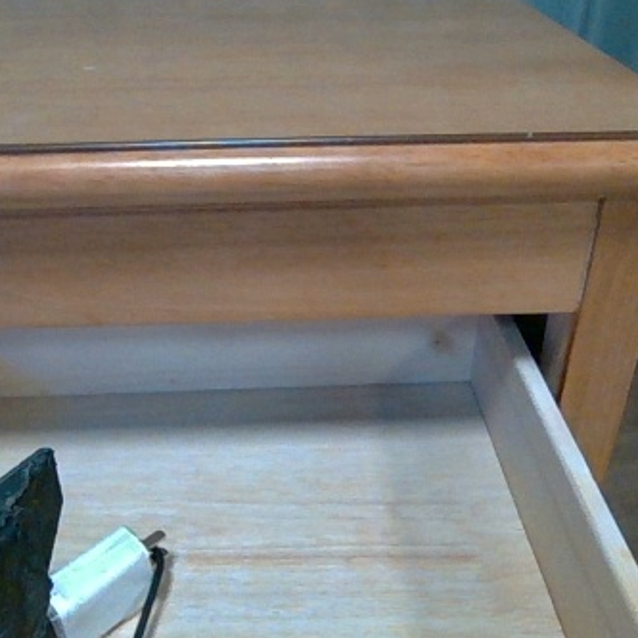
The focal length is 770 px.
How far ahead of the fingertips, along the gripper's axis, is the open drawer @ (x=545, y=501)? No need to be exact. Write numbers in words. eighteen centimetres
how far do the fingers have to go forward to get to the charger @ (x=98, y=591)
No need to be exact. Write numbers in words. fourteen centimetres
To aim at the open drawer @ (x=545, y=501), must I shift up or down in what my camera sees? down
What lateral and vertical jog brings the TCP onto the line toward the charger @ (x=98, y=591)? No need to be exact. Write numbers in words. left by nine centimetres, down by nineteen centimetres
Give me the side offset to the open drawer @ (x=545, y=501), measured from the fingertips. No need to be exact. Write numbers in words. right by eleven centimetres
